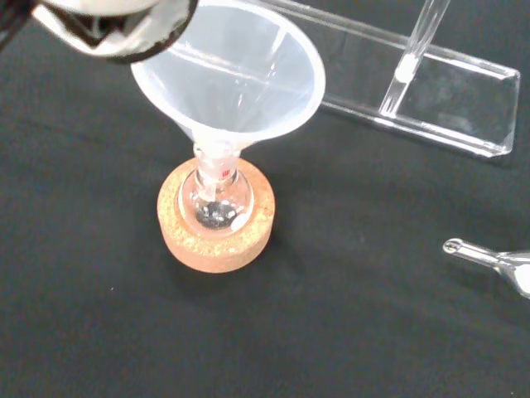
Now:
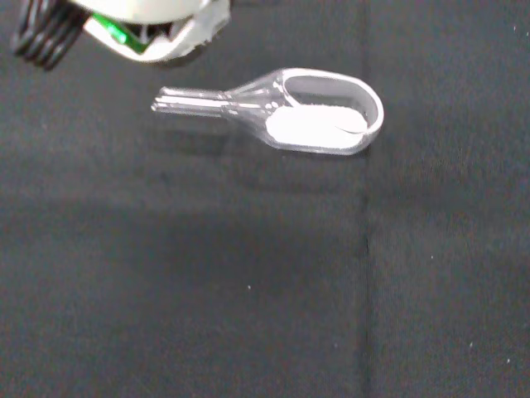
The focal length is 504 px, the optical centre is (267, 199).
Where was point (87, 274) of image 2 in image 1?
[413, 362]
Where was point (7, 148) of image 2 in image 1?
[341, 253]
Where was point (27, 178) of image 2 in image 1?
[360, 281]
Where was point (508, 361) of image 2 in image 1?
out of view
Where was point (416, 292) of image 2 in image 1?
out of view
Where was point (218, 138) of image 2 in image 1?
[480, 277]
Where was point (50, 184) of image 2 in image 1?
[376, 289]
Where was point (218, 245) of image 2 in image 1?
[491, 359]
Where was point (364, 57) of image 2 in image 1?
out of view
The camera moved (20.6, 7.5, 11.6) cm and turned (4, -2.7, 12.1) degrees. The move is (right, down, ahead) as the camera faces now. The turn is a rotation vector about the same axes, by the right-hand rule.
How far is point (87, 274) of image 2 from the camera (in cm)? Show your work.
Same point in image 1: (413, 362)
Lens distortion: small
Corrected for the turn = (413, 362) rotated by (-4, 2.7, -12.1) degrees = (479, 366)
Parallax in x = 479 − 87 = 392 px
Pixels from centre = 479 − 267 = 212 px
Depth = (focal length × move right − pixels from centre × move ahead) / parallax = (504 × 20.6 − 212 × 11.6) / 392 = (10382.4 − 2459.2) / 392 = 7923.2 / 392 = 20.2 cm
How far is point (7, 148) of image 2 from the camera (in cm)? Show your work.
Same point in image 1: (341, 253)
Lens distortion: small
Corrected for the turn = (341, 253) rotated by (-4, 2.7, -12.1) degrees = (380, 270)
Parallax in x = 380 − 7 = 373 px
Pixels from centre = 380 − 267 = 113 px
Depth = (focal length × move right − pixels from centre × move ahead) / parallax = (504 × 20.6 − 113 × 11.6) / 373 = (10382.4 − 1310.8) / 373 = 9071.6 / 373 = 24.3 cm
